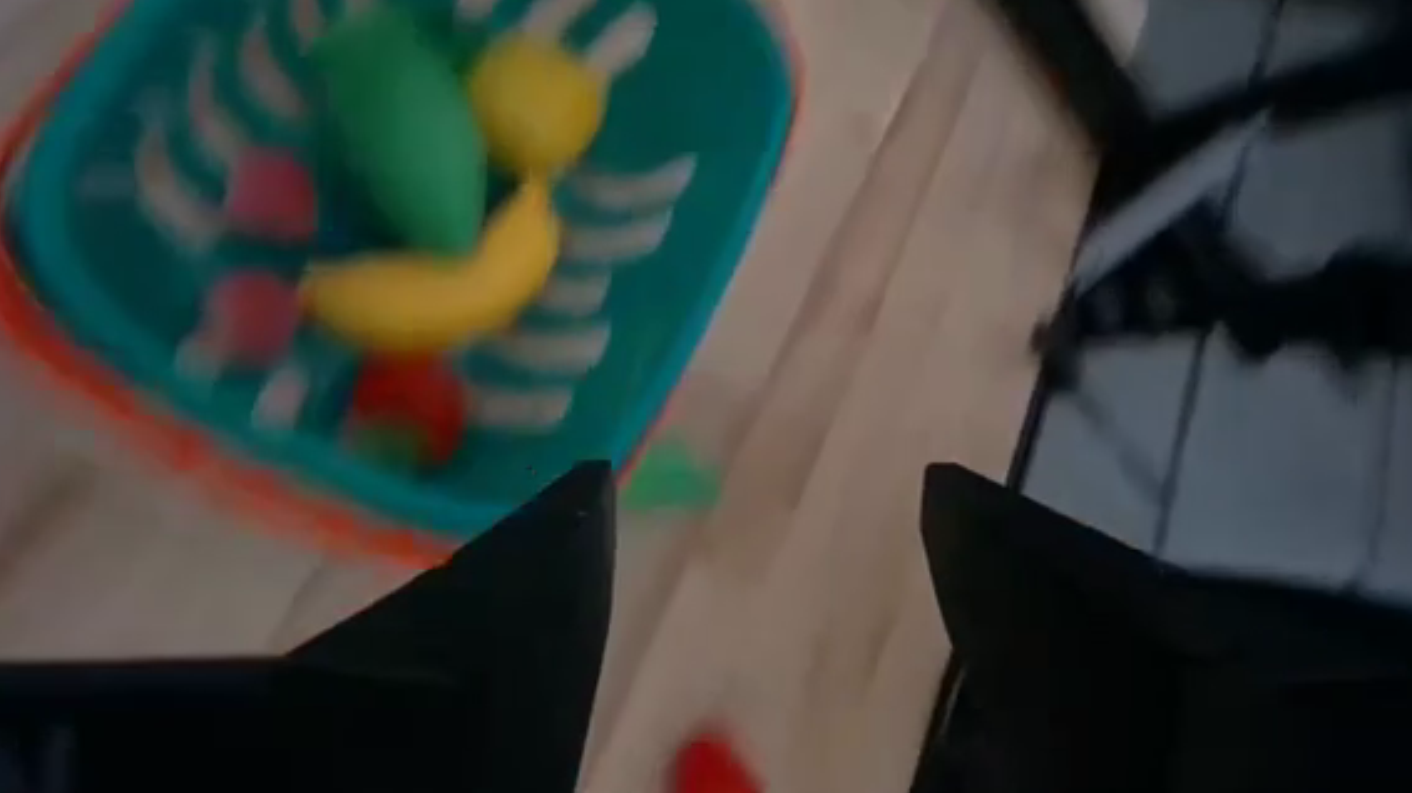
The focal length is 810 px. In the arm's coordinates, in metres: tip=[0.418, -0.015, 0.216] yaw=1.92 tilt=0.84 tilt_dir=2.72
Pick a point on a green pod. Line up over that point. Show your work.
Green pod: pixel (396, 103)
Spot straight below the gripper: (434, 526)
Gap right in the image ≈ -0.011 m
Gap up in the image ≈ 0.131 m
Image right, in the arm's axes = (cos(yaw), sin(yaw)) = (cos(1.92), sin(1.92)) = (-0.342, 0.940)
Image up, in the arm's axes = (-sin(yaw), cos(yaw)) = (-0.940, -0.342)
Move = gap right × image right + gap up × image up = -0.011 × (-0.342, 0.940) + 0.131 × (-0.940, -0.342) = (-0.119, -0.055) m
Target = tip + move = (0.418, -0.015) + (-0.119, -0.055) = (0.299, -0.070) m
Length of the move = √((-0.119)² + (-0.055)²) = 0.131 m
Lined up already (within 0.02 m)? 0.131 ≥ 0.02, so no
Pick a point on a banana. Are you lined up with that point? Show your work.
Banana: pixel (401, 299)
Spot straight below the gripper: (434, 526)
Gap right in the image ≈ -0.001 m
Gap up in the image ≈ 0.072 m
Image right, in the arm's axes = (cos(yaw), sin(yaw)) = (cos(1.92), sin(1.92)) = (-0.342, 0.940)
Image up, in the arm's axes = (-sin(yaw), cos(yaw)) = (-0.940, -0.342)
Move = gap right × image right + gap up × image up = -0.001 × (-0.342, 0.940) + 0.072 × (-0.940, -0.342) = (-0.067, -0.026) m
Target = tip + move = (0.418, -0.015) + (-0.067, -0.026) = (0.351, -0.041) m
Length of the move = √((-0.067)² + (-0.026)²) = 0.072 m
Lined up (within 0.02 m)? 0.072 ≥ 0.02, so no
